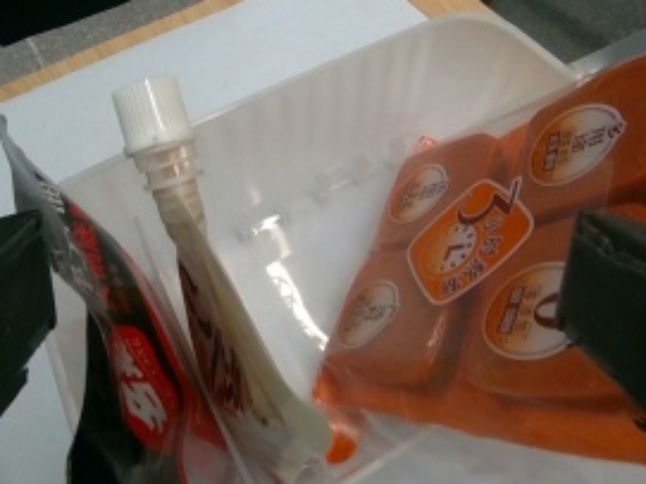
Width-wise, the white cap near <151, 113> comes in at 1.6 cm.
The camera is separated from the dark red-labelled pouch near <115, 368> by 12.6 cm.
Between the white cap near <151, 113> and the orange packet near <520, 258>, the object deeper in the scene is the orange packet.
